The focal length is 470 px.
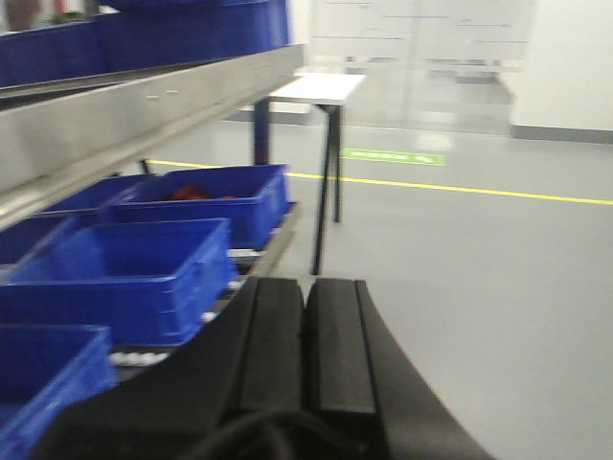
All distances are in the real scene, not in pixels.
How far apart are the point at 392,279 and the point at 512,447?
33.18 inches

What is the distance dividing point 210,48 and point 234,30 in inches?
2.59

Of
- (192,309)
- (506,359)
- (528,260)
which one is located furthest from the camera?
(528,260)

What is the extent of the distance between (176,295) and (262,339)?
2.866 feet

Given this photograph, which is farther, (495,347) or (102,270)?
(495,347)

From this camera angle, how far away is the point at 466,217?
2619 millimetres

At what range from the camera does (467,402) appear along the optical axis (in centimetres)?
141.6

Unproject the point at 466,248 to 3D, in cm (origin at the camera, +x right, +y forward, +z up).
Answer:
(82.5, 227.3, -19.0)

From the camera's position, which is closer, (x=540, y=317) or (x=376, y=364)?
(x=376, y=364)

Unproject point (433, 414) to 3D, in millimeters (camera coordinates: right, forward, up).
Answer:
(22, 74, -32)

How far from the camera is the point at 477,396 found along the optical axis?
1437 mm

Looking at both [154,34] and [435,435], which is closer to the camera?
[435,435]

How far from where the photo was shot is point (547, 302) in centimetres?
188.0

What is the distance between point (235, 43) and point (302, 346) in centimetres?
104.0

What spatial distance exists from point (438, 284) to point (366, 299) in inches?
78.55

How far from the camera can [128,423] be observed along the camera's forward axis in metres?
0.047

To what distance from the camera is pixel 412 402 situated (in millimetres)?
77

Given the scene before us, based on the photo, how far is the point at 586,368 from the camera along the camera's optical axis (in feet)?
5.057

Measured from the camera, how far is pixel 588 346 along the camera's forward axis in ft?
5.378

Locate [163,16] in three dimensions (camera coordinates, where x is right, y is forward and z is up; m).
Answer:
(-0.291, 1.058, 0.427)

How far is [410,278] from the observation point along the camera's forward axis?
203.6 cm

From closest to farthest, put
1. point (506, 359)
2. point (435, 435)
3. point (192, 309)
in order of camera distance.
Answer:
point (435, 435), point (192, 309), point (506, 359)

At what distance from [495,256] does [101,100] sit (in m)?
2.032
